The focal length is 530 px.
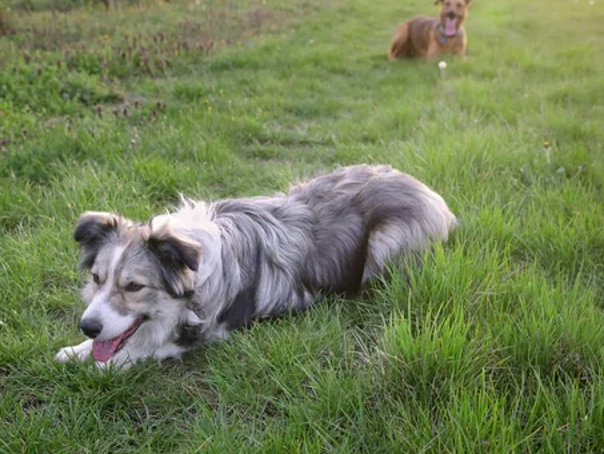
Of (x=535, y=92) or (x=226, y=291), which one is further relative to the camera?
(x=535, y=92)

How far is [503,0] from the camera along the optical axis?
2120cm

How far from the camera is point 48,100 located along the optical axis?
22.9ft

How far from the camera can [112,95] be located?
303 inches

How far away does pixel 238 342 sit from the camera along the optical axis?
3.12m

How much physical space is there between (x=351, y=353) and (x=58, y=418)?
5.10 feet

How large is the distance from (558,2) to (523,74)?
12.4m

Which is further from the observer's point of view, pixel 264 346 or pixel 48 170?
pixel 48 170

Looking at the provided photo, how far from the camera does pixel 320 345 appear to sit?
9.85 ft

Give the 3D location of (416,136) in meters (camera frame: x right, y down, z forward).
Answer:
(1.36, -1.07, 6.40)

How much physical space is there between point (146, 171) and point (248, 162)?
1308 mm

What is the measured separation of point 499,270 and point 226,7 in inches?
617

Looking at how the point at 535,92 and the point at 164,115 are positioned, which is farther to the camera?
the point at 535,92

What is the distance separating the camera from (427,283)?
3.20 meters

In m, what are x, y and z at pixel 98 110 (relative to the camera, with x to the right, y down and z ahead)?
(-2.68, -1.53, 6.80)

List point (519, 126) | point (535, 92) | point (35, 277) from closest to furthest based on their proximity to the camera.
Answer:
point (35, 277)
point (519, 126)
point (535, 92)

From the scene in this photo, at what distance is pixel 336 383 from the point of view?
251 cm

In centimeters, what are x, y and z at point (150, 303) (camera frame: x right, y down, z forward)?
(-86, 44, 295)

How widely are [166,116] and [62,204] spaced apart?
8.39ft

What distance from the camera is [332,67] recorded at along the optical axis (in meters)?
10.3

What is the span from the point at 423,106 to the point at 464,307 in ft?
16.7

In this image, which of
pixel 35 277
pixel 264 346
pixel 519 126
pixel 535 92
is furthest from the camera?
pixel 535 92

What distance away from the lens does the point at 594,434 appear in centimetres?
217
